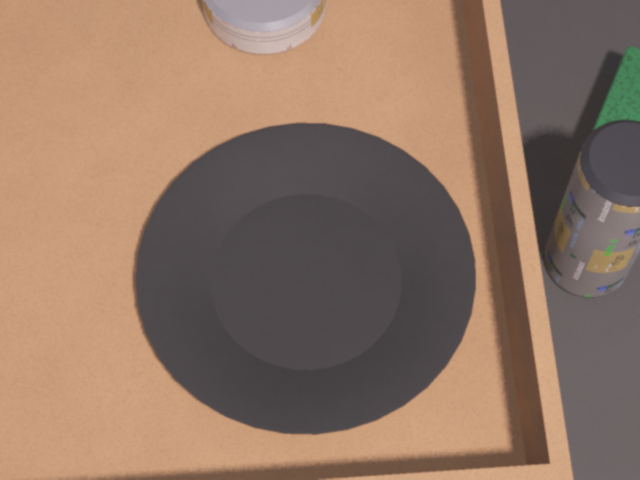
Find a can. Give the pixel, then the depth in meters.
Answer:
(599, 214), 0.700 meters

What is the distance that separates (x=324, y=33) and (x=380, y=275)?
185mm

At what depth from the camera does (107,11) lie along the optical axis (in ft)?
2.916

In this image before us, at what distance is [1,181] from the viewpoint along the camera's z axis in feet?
2.734

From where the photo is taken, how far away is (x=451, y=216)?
80.2cm

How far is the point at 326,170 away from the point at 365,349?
0.399 feet

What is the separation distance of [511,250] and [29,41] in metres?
0.362

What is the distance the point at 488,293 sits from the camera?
79.8 centimetres

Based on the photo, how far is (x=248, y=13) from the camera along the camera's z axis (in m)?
0.845

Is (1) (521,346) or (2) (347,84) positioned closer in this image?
(1) (521,346)

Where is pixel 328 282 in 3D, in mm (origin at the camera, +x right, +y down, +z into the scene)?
(5, 26, 798)

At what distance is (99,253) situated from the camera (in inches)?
31.94

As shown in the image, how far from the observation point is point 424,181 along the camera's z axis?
81.3 centimetres

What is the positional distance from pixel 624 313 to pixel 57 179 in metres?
0.369

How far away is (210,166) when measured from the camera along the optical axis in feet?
2.685

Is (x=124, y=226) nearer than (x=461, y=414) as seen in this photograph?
No

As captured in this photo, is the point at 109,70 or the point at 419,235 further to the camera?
the point at 109,70

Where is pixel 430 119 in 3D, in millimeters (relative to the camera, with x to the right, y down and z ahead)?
(73, -79, 851)
